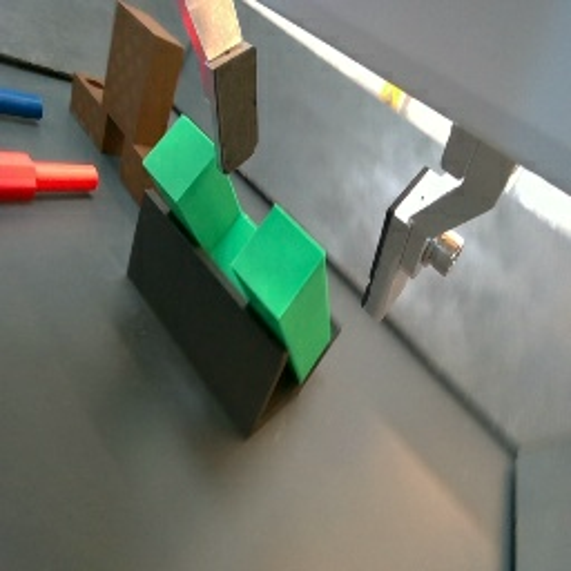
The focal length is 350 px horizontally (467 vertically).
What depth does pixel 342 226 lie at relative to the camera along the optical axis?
42.0cm

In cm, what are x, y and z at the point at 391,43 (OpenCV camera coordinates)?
(2.2, -3.6, 6.8)

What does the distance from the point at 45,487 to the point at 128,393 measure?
1.93 inches

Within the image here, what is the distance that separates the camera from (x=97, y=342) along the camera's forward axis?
0.188 m

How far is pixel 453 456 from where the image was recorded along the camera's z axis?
0.905ft

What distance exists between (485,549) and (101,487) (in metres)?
0.230

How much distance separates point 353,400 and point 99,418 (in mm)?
174

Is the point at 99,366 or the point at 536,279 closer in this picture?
the point at 99,366

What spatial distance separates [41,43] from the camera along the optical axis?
38.1 centimetres

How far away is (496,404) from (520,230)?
0.516ft

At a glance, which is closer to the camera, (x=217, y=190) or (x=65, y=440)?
(x=65, y=440)

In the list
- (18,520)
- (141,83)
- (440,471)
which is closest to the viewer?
(18,520)

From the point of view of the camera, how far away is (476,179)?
0.084m

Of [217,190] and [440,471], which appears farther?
[440,471]

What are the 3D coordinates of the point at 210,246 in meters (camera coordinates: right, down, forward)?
(-0.041, -0.019, 0.209)

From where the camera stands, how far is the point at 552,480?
10.61 inches

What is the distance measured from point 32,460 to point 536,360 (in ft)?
1.349

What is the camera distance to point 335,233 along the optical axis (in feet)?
1.373

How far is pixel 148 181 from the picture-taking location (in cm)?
29.1

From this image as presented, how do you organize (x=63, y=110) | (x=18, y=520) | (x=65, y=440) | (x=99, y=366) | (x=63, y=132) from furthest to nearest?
(x=63, y=110)
(x=63, y=132)
(x=99, y=366)
(x=65, y=440)
(x=18, y=520)

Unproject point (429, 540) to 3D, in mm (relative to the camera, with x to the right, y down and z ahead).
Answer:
(90, 113, 206)

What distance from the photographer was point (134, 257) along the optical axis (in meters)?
0.227

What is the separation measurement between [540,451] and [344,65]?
46.1 centimetres
